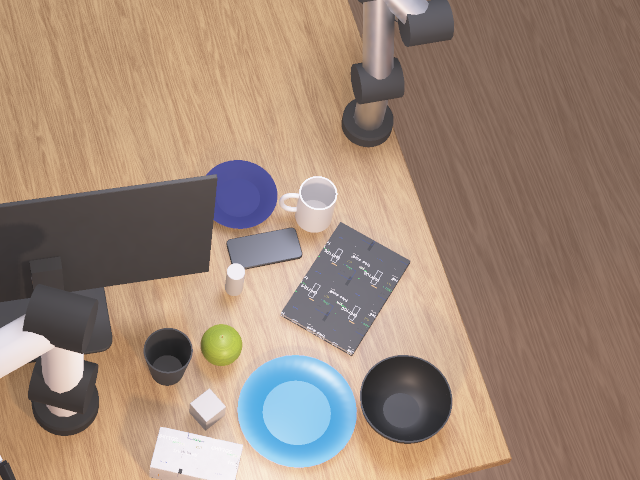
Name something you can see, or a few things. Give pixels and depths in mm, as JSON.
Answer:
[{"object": "phone", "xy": [265, 248], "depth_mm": 3398}, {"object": "plate", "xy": [243, 194], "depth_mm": 3452}]

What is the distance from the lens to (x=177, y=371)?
316.7 cm

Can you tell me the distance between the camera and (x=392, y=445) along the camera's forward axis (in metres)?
3.248

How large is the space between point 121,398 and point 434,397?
0.598 meters

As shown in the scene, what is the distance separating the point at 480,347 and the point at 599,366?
0.304m

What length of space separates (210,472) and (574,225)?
1.653 m

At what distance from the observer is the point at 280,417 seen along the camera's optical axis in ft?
10.652

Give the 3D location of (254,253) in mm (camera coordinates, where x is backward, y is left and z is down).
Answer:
(-3390, 130, 27)

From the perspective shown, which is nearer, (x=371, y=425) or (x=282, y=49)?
(x=371, y=425)

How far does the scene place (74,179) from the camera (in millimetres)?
3433

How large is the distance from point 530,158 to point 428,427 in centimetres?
144.8

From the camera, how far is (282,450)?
10.535 ft

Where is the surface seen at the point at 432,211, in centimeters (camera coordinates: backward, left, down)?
(-443.3, -29.2, -7.4)

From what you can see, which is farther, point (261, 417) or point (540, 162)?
point (540, 162)

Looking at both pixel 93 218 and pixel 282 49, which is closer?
pixel 93 218

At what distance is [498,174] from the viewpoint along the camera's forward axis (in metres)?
4.502

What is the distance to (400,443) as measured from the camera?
128.01 inches

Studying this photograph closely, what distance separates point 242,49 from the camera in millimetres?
3610
